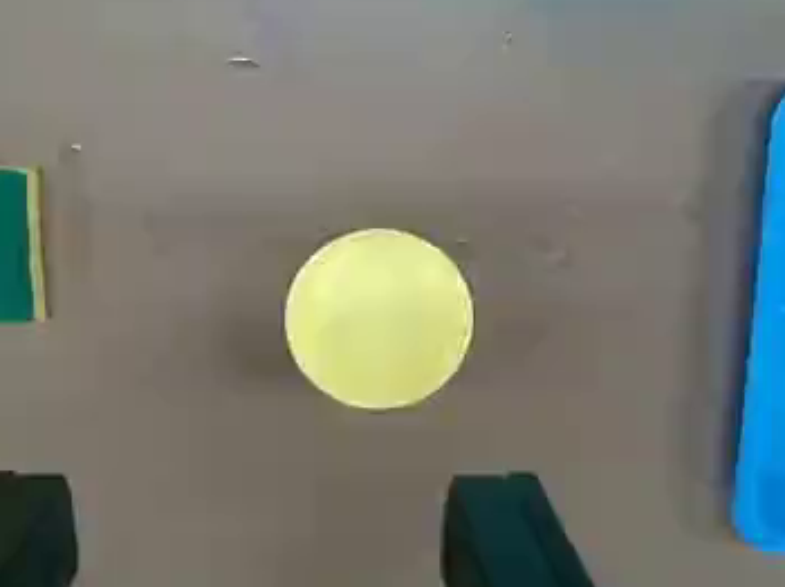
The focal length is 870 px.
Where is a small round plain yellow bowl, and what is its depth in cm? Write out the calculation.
Pixel: (382, 305)
Endpoints: (285, 319), (472, 319)
Apparent span = 472 - 285 = 187 px
True span: about 11.8 cm
Distance from the camera = focal length * true span / apparent span = 870 * 11.8 / 187 = 54.9 cm
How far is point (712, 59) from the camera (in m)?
0.558
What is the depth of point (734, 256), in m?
0.584
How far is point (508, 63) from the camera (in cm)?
56.0
